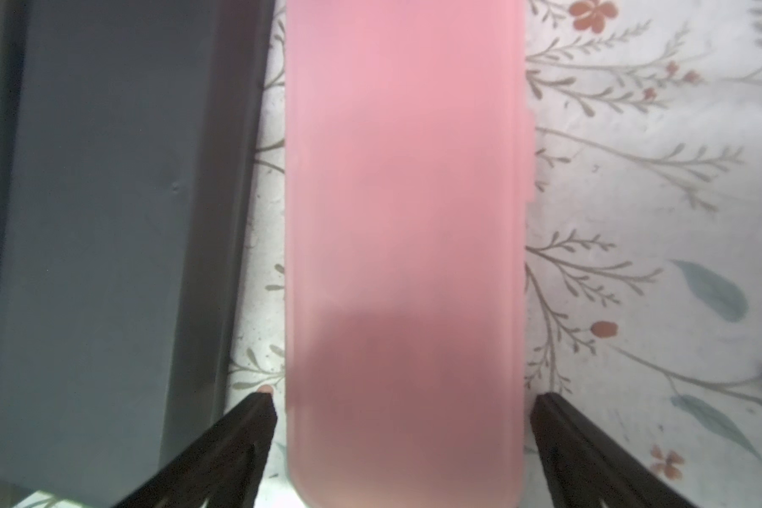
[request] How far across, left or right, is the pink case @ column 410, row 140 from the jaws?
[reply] 0.2 cm to the right
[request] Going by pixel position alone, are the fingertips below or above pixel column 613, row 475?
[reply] Above
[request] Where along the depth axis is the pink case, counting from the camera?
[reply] Approximately 10.3 cm
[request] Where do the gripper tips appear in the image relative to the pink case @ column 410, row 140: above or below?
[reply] Below
